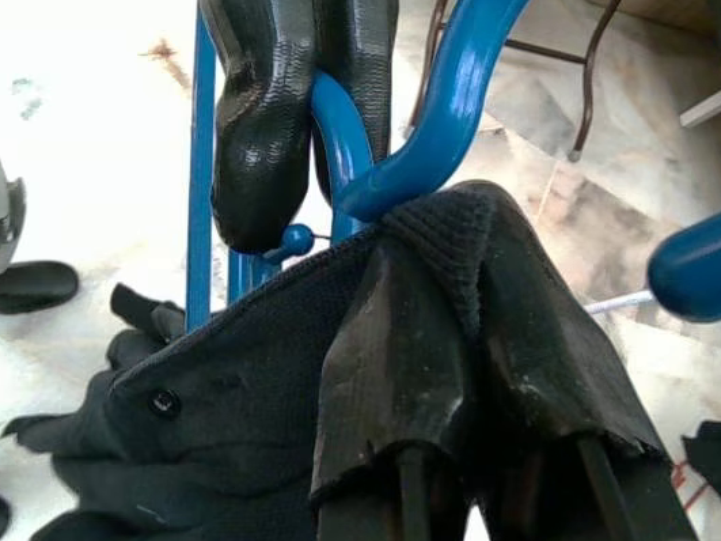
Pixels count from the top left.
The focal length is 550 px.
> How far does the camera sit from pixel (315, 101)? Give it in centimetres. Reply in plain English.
Maybe 10.4 cm.
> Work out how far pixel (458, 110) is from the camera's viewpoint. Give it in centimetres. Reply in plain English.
Estimated at 7.1 cm.
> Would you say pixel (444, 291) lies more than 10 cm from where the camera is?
no
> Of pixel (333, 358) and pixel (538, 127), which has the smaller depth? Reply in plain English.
Pixel (333, 358) is closer to the camera.
